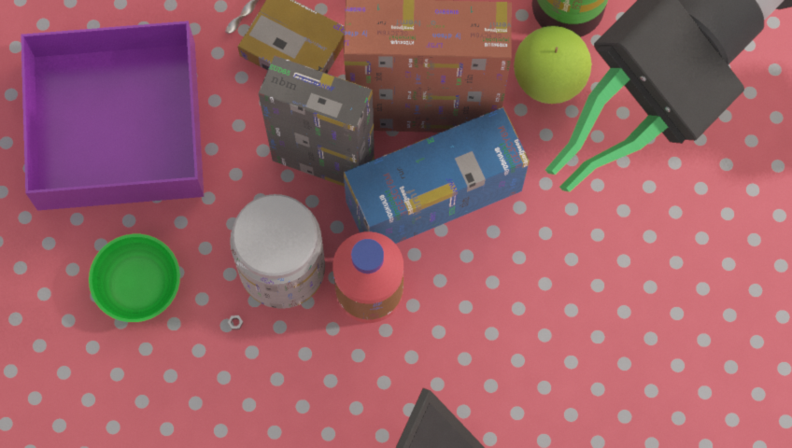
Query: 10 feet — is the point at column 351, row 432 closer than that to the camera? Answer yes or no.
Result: yes
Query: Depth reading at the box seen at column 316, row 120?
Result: 5.2 feet
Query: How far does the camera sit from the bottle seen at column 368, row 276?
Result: 5.3 feet
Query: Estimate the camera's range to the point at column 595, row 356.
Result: 5.6 feet
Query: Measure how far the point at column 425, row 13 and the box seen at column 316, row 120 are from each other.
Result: 0.5 feet
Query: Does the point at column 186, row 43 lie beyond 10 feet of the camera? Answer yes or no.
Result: no
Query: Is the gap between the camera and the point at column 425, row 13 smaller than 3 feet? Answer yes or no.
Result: no
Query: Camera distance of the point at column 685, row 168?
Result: 5.8 feet
